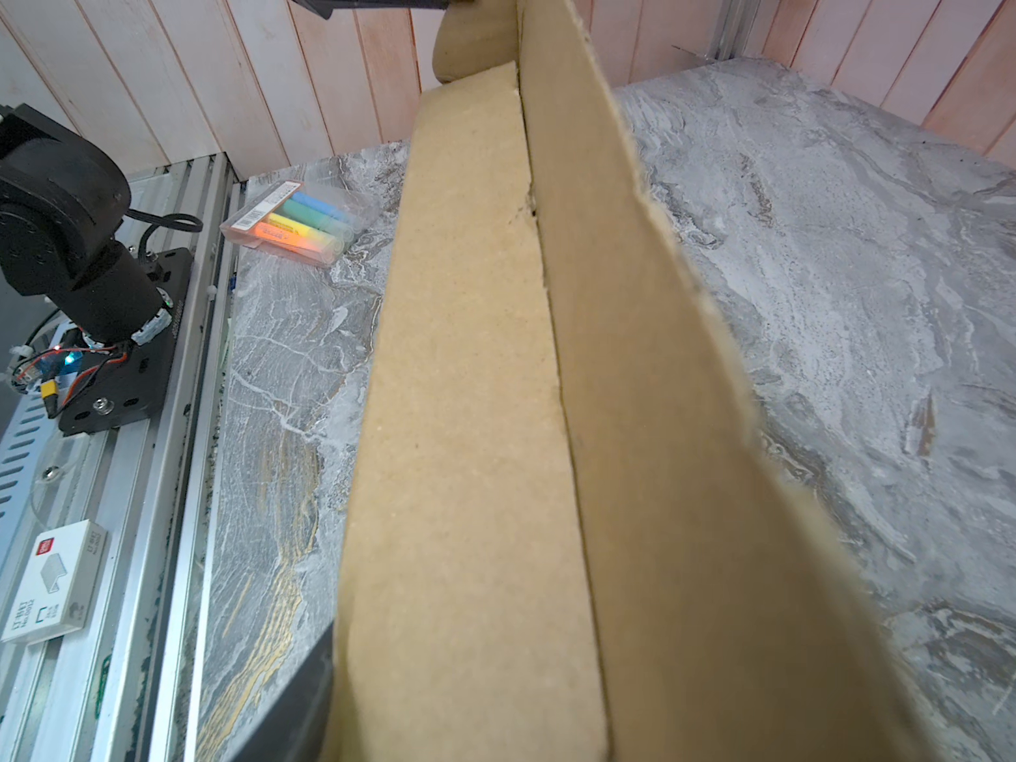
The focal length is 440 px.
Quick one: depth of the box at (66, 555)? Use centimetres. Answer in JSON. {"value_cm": 25.0}
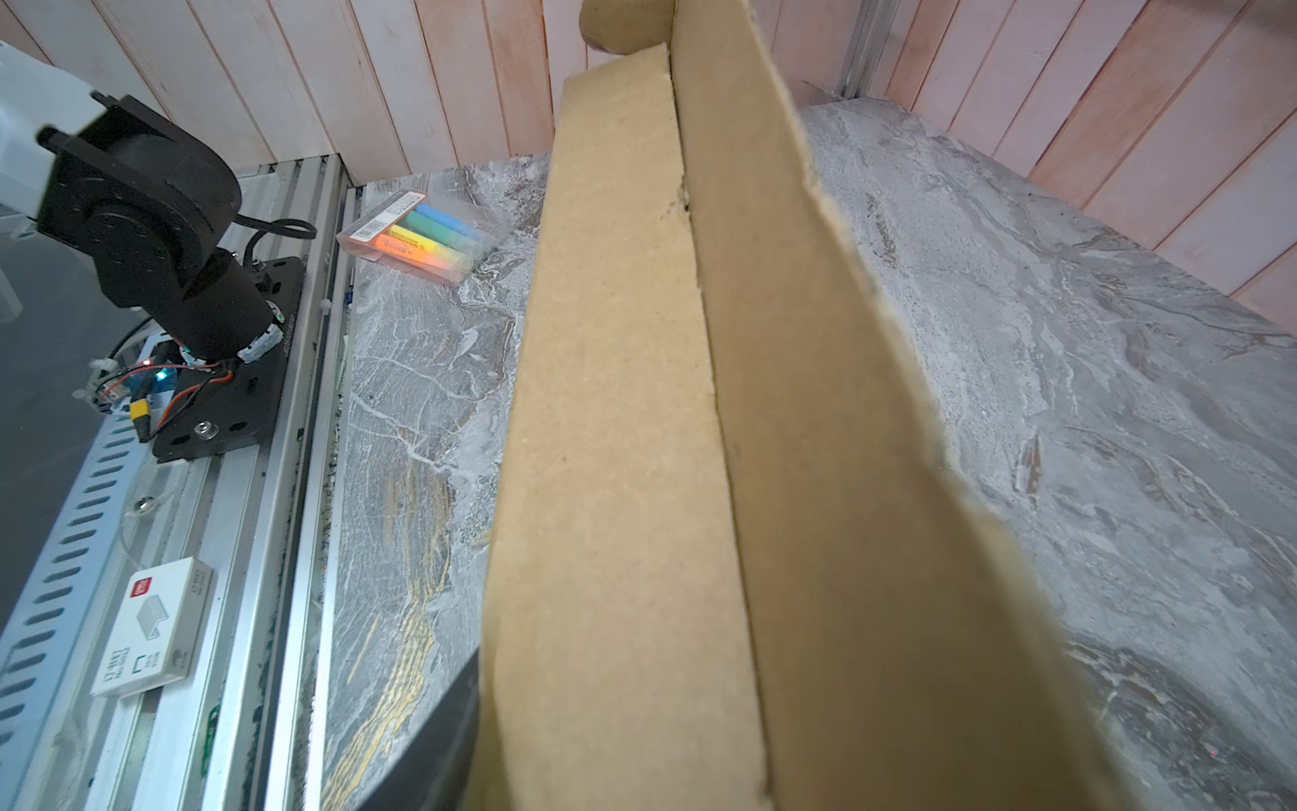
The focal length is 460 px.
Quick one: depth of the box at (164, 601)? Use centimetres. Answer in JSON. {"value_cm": 23.6}
